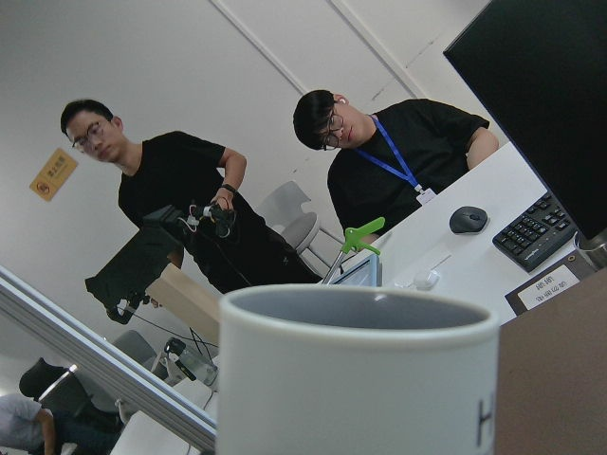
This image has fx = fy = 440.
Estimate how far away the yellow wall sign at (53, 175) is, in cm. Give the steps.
Physical span ≈ 15.7 cm
Edge pixels: (43, 167), (64, 183)
Span in the image = √((64 - 43)² + (183 - 167)²) = 26 px
Distance from the camera = focal length · physical span / span in the image = 440 · 15.7 / 26 = 265.7 cm
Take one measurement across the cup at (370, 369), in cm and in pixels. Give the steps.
Physical span ≈ 7.5 cm
Edge pixels: (220, 369), (496, 369)
Span in the image = 496 - 220 = 276 px
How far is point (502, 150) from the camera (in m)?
1.177
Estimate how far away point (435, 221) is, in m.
1.174
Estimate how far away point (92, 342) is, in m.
0.701
